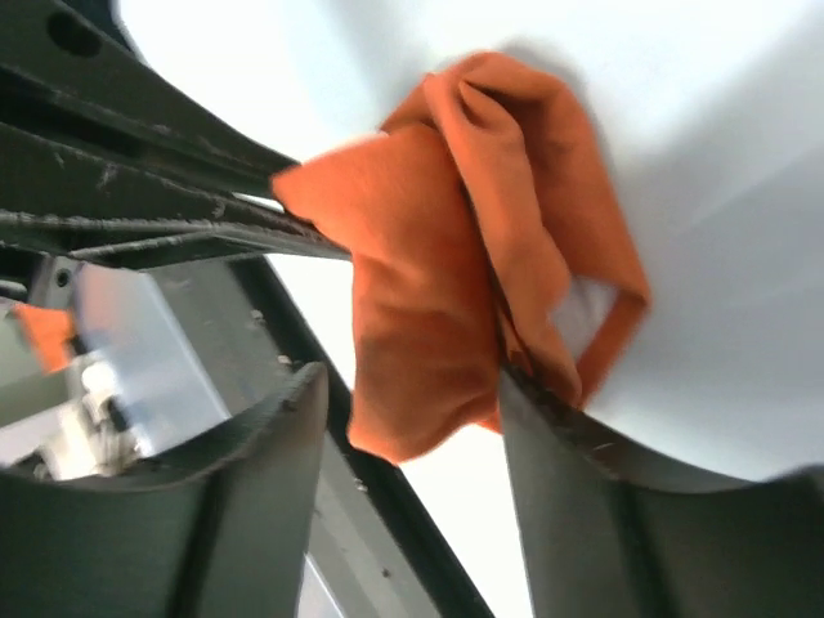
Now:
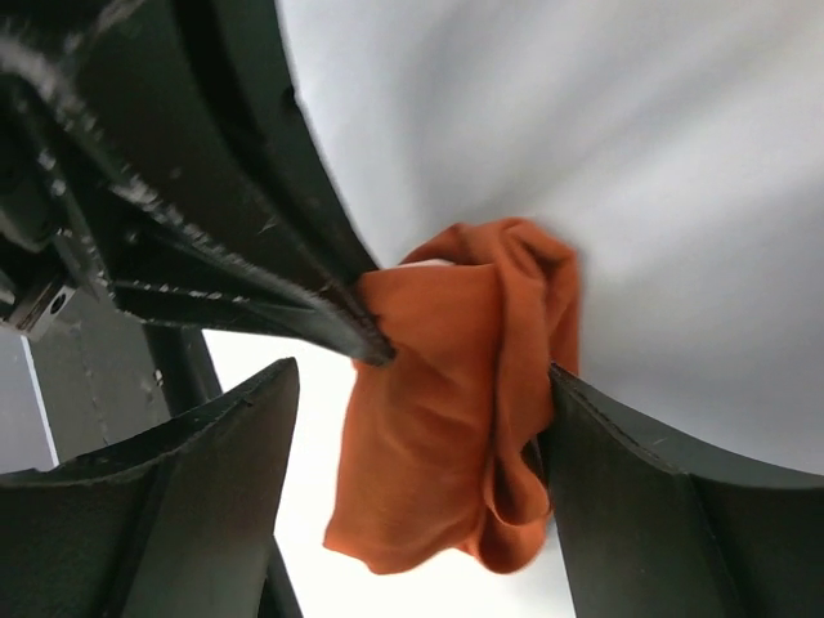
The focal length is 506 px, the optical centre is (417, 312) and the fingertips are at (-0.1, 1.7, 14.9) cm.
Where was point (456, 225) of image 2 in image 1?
[424, 80]
